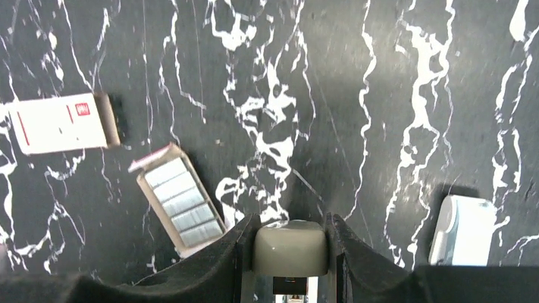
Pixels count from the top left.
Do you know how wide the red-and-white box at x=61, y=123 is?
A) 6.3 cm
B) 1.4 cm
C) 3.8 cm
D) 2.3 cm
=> C
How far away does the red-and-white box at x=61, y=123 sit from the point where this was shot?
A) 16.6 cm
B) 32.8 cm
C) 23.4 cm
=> C
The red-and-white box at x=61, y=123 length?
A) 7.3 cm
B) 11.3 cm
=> A
